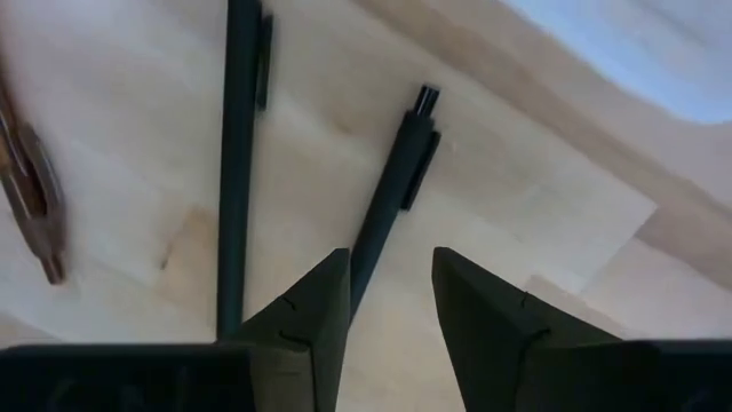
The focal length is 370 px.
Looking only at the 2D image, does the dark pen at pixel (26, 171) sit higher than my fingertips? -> yes
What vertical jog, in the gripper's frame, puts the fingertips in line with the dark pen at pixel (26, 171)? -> 2.0 cm up
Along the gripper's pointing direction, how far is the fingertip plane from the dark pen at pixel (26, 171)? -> about 3.5 cm
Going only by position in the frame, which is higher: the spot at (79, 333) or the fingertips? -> the fingertips
